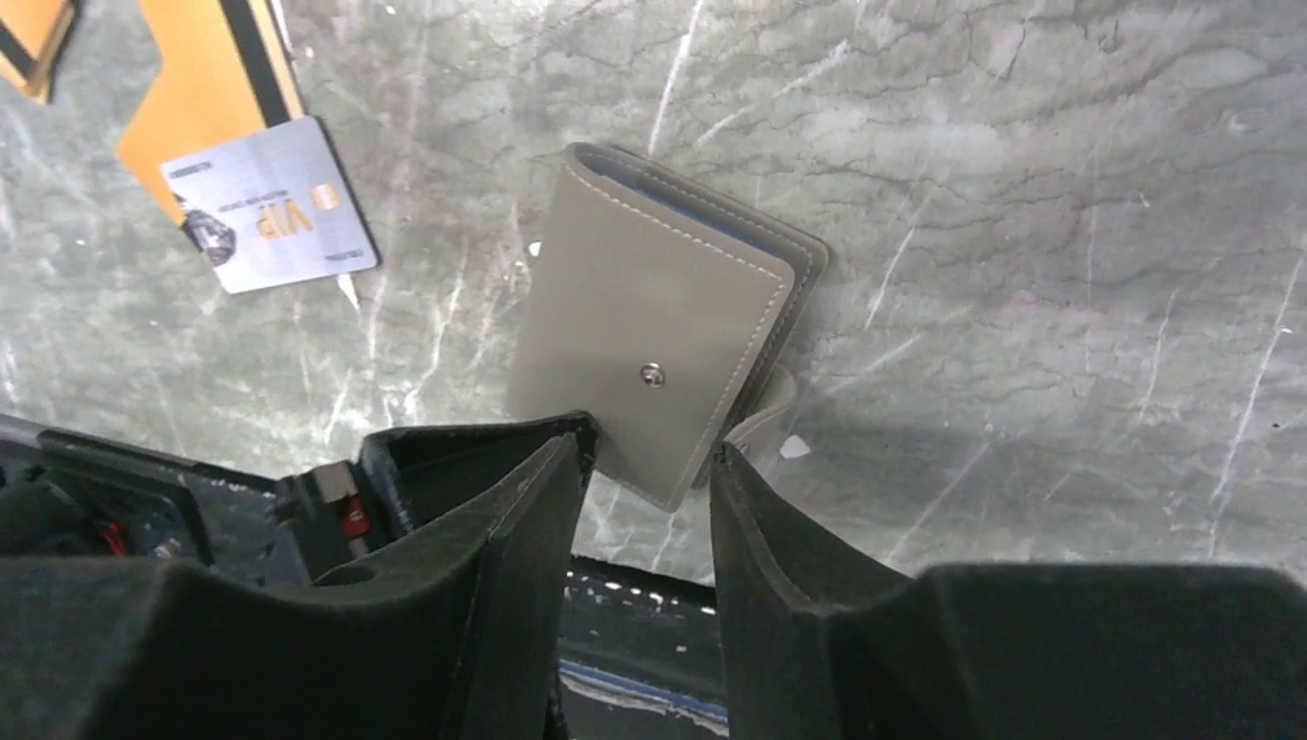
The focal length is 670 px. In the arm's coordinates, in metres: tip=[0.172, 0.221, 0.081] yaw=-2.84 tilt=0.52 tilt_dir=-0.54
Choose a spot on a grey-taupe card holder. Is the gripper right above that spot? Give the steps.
Grey-taupe card holder: pixel (674, 276)
Spot straight below the gripper: (711, 351)
Gap right in the picture: about -0.011 m
Gap up in the picture: about 0.021 m
Picture right, in the arm's axes = (cos(yaw), sin(yaw)) = (cos(-2.84), sin(-2.84)) = (-0.955, -0.297)
Picture up, in the arm's axes = (-sin(yaw), cos(yaw)) = (0.297, -0.955)
Move = gap right * picture right + gap up * picture up = -0.011 * (-0.955, -0.297) + 0.021 * (0.297, -0.955) = (0.017, -0.017) m
Target = tip + move = (0.172, 0.221) + (0.017, -0.017) = (0.189, 0.204) m
Length of the move = sqrt(0.017^2 + (-0.017)^2) = 0.024 m
Lined up (within 0.02 m)? 0.024 >= 0.02, so no
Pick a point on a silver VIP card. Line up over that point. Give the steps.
Silver VIP card: pixel (275, 224)
Spot straight below the gripper: (711, 351)
Gap right in the picture: about -0.177 m
Gap up in the picture: about 0.016 m
Picture right, in the arm's axes = (cos(yaw), sin(yaw)) = (cos(-2.84), sin(-2.84)) = (-0.955, -0.297)
Picture up, in the arm's axes = (-sin(yaw), cos(yaw)) = (0.297, -0.955)
Move = gap right * picture right + gap up * picture up = -0.177 * (-0.955, -0.297) + 0.016 * (0.297, -0.955) = (0.174, 0.037) m
Target = tip + move = (0.172, 0.221) + (0.174, 0.037) = (0.346, 0.258) m
Length of the move = sqrt(0.174^2 + 0.037^2) = 0.178 m
Lined up before moving (within 0.02 m)? 0.178 >= 0.02, so no
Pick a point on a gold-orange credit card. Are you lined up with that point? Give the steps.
Gold-orange credit card: pixel (224, 93)
Spot straight below the gripper: (711, 351)
Gap right in the picture: about -0.183 m
Gap up in the picture: about 0.062 m
Picture right, in the arm's axes = (cos(yaw), sin(yaw)) = (cos(-2.84), sin(-2.84)) = (-0.955, -0.297)
Picture up, in the arm's axes = (-sin(yaw), cos(yaw)) = (0.297, -0.955)
Move = gap right * picture right + gap up * picture up = -0.183 * (-0.955, -0.297) + 0.062 * (0.297, -0.955) = (0.193, -0.005) m
Target = tip + move = (0.172, 0.221) + (0.193, -0.005) = (0.365, 0.216) m
Length of the move = sqrt(0.193^2 + (-0.005)^2) = 0.193 m
Lined up (within 0.02 m)? 0.193 >= 0.02, so no
